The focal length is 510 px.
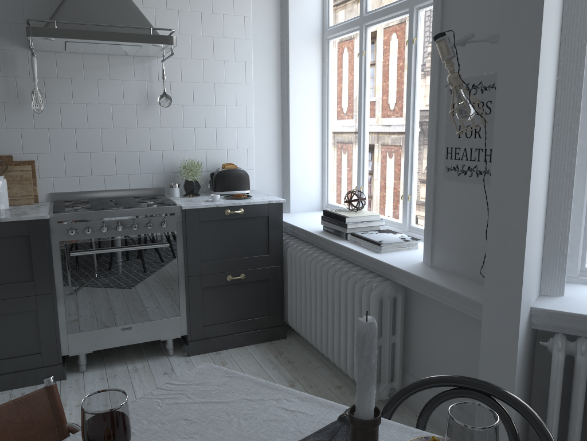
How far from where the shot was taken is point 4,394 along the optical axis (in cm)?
298

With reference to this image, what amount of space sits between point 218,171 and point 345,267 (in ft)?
4.40

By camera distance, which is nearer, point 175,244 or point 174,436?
point 174,436

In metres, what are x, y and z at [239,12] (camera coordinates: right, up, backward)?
(-0.41, 1.58, -3.85)

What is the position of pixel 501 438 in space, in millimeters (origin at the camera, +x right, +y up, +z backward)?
(788, -823, -1924)

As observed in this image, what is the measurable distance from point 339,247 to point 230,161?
1.32 m

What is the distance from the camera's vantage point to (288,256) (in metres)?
3.63

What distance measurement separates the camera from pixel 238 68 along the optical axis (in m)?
3.92

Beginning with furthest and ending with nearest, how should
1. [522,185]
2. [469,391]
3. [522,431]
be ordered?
[522,431] → [522,185] → [469,391]

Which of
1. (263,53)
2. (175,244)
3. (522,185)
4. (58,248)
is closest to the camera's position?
(522,185)

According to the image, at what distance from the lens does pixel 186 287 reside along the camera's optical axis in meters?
3.39

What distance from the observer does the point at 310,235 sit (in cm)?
352

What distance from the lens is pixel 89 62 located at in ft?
11.5

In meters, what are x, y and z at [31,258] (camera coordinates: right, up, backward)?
(-1.54, -0.22, -2.98)

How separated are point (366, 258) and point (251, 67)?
194 cm

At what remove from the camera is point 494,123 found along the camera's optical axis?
1772 mm

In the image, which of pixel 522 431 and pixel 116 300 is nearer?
pixel 522 431

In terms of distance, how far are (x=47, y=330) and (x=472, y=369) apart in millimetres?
2423

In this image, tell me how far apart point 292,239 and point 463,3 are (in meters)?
2.04

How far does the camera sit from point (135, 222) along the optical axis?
320 centimetres

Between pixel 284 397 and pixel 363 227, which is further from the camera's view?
pixel 363 227

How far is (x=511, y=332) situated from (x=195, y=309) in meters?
2.16

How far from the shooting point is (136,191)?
3.74 meters
